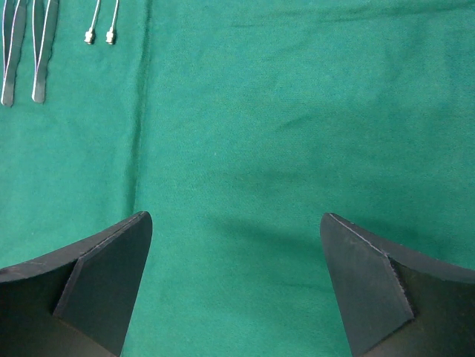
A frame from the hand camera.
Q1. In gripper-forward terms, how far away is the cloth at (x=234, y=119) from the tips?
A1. 0.090 meters

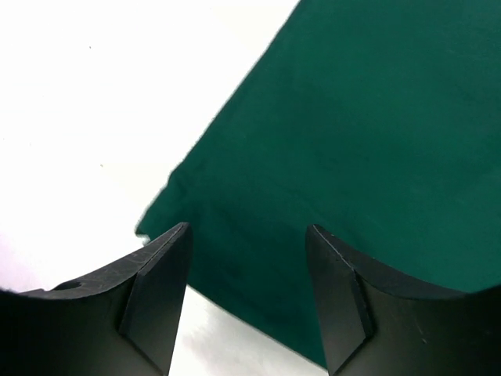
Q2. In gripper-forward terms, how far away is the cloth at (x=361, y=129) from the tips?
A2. 0.079 meters

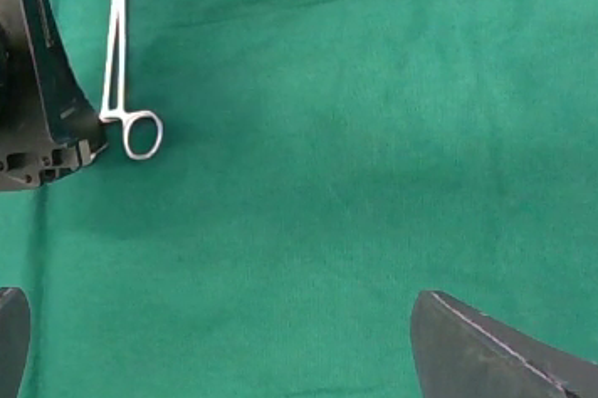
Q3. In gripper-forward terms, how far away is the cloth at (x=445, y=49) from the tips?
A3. 0.163 meters

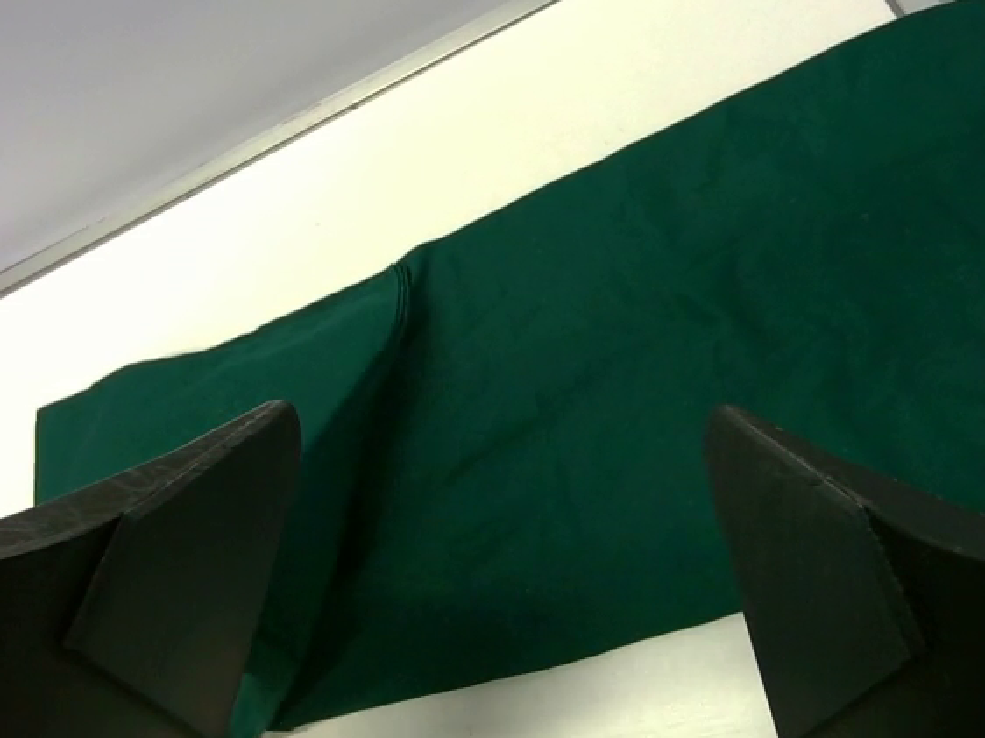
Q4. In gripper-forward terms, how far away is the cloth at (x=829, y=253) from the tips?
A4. 0.212 meters

